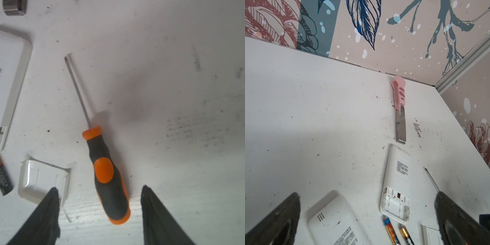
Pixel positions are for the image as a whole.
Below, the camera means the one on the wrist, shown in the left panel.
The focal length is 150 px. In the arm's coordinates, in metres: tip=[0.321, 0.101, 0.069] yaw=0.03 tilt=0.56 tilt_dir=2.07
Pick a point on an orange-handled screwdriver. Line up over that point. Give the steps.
Orange-handled screwdriver: pixel (108, 178)
Going straight down, the gripper lands at: (111, 171)
Offset right in the picture ~ -0.003 m
Offset up in the picture ~ -0.005 m
Picture right, in the arm's axes = (cos(yaw), sin(yaw)) = (cos(0.03), sin(0.03)) = (1.000, 0.030)
Picture up, in the arm's axes = (-sin(yaw), cos(yaw)) = (-0.030, 1.000)
Move = offset right * picture right + offset up * picture up = -0.003 * (1.000, 0.030) + (-0.005) * (-0.030, 1.000) = (-0.003, -0.005) m
New position = tip + move = (0.321, 0.101) + (-0.003, -0.005) = (0.318, 0.096) m
Length of the move = sqrt((-0.003)**2 + (-0.005)**2) = 0.006 m
Lined up before the move (within 0.02 m)? 0.006 < 0.02, so yes
